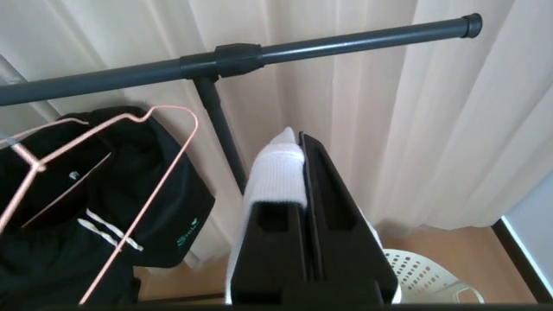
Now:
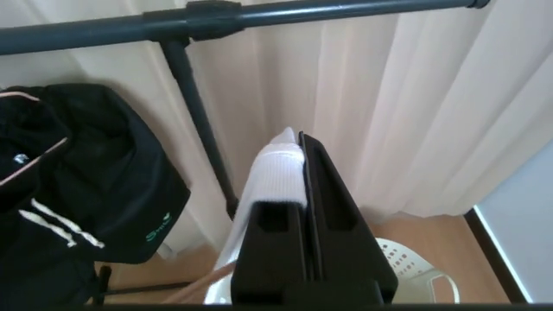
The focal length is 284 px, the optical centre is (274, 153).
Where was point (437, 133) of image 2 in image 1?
[456, 144]
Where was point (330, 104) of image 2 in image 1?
[347, 118]
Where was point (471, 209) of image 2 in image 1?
[498, 220]
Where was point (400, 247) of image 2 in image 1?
[423, 259]
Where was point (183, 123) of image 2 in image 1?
[209, 139]
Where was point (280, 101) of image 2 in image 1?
[299, 117]
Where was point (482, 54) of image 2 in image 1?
[496, 68]
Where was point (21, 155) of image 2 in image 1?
[73, 172]
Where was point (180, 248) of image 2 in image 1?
[205, 257]
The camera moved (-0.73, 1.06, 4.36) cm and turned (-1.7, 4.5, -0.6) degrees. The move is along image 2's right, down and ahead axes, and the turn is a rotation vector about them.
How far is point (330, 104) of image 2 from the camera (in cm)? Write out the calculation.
In image 1: (347, 118)
Lens distortion: small
Corrected for the turn = (347, 118) rotated by (1.7, -4.5, 0.6) degrees = (324, 111)
Parallax in y = 111 - 104 = 7 px, too small to triangulate
Depth by eye ≈ 70.2 cm
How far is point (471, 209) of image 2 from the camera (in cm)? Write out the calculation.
In image 1: (498, 220)
Lens distortion: small
Corrected for the turn = (498, 220) rotated by (1.7, -4.5, 0.6) degrees = (462, 210)
Parallax in x = 462 - 471 = -9 px, too small to triangulate
Depth by eye ≈ 133.7 cm
